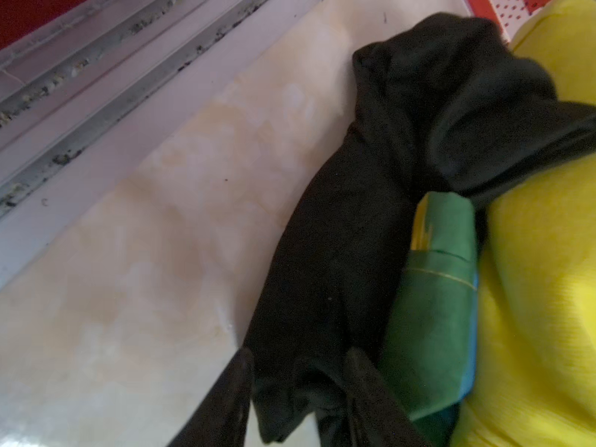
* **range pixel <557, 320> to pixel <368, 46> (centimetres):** 15
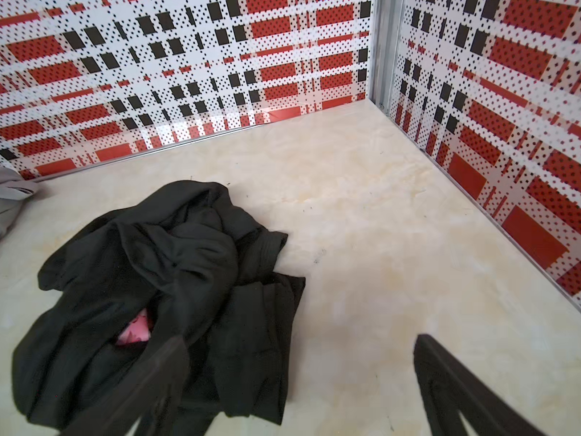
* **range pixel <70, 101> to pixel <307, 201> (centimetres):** 46
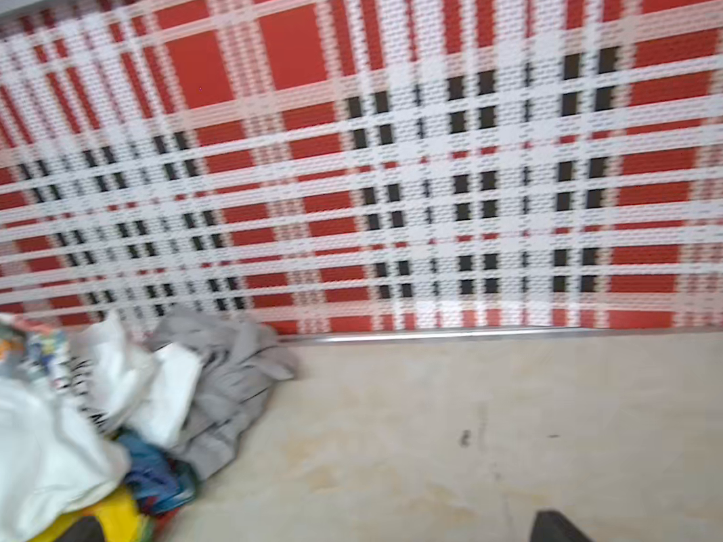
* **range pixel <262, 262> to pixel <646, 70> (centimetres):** 48
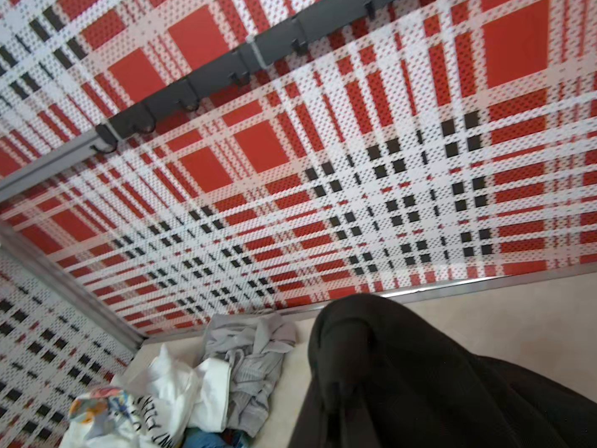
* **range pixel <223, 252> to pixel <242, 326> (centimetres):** 16
